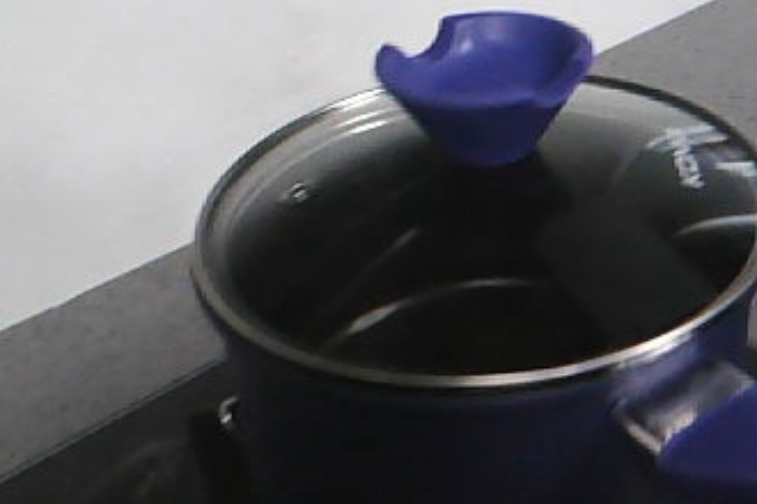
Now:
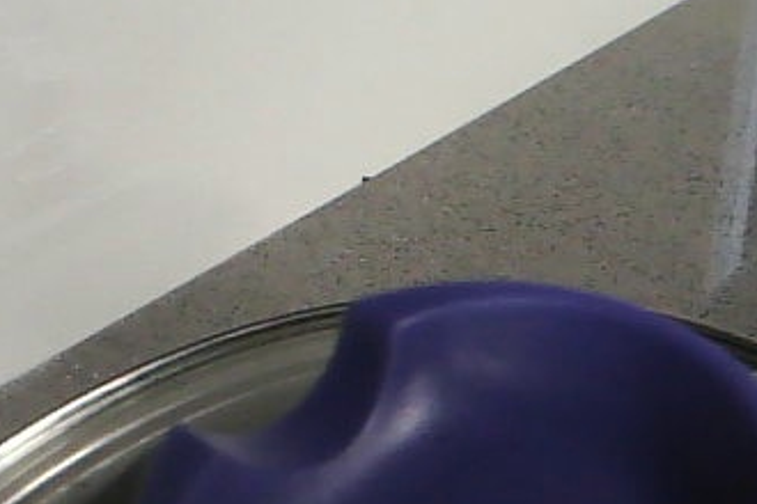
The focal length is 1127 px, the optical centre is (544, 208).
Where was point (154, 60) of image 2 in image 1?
[368, 2]
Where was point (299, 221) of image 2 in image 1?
hidden
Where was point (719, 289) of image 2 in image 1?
hidden
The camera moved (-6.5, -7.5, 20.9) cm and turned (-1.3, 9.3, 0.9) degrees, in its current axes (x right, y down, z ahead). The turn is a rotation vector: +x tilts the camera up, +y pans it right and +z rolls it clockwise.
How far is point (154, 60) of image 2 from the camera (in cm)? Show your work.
Match in image 1: (368, 2)
Lens distortion: small
Corrected for the turn = (368, 2) rotated by (1.3, -9.3, -0.9) degrees = (169, -29)
Parallax in y = -29 − 60 = -89 px
Pixels from centre = -29 − 208 = -237 px
Depth = (focal length × move down − pixels from centre × move ahead) / parallax = (1127 × (-7.5) − (-237) × 20.9) / (-89) = (-8452.5 − (-4953.3)) / (-89) = -3499.2 / (-89) = 39.3 cm
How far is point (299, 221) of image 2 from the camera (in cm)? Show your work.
Match in image 1: hidden, so can't triangulate
Depth by eye ≈ 47.6 cm
